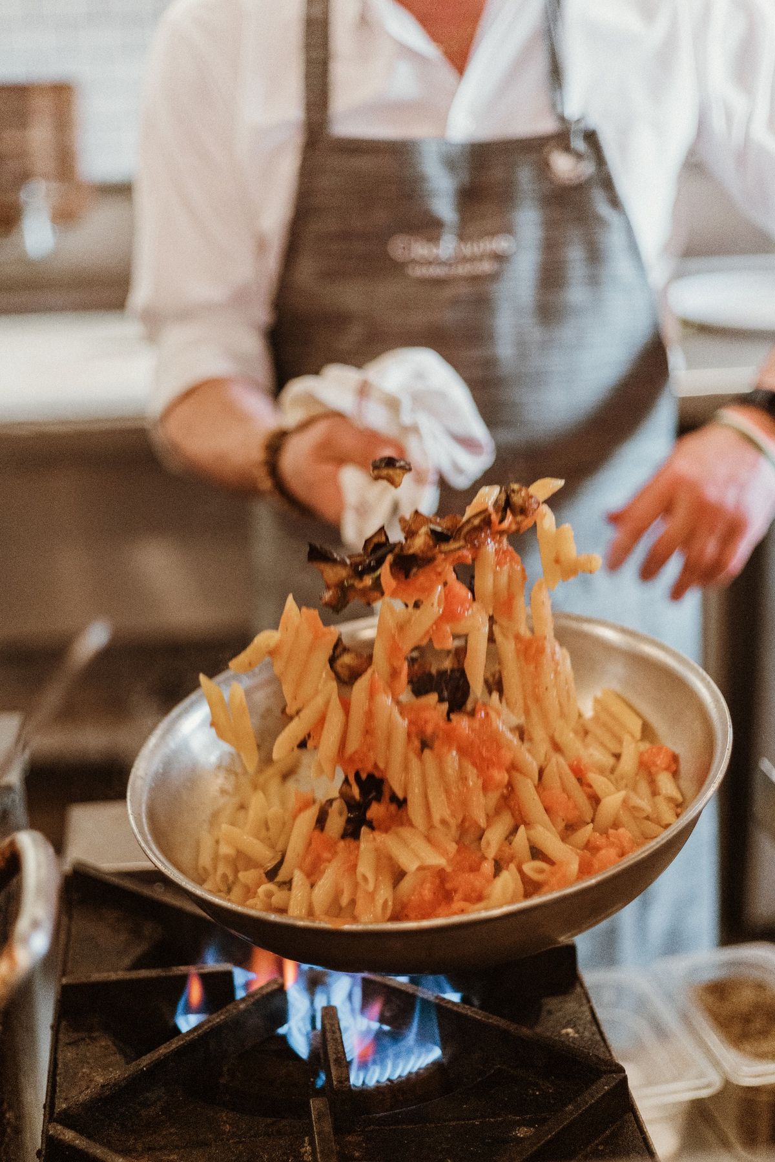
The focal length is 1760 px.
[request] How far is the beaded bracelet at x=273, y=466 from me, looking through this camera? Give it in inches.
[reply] 48.2
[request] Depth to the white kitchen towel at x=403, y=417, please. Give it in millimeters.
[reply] 1132
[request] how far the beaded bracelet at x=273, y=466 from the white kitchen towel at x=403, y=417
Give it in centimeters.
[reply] 13.1
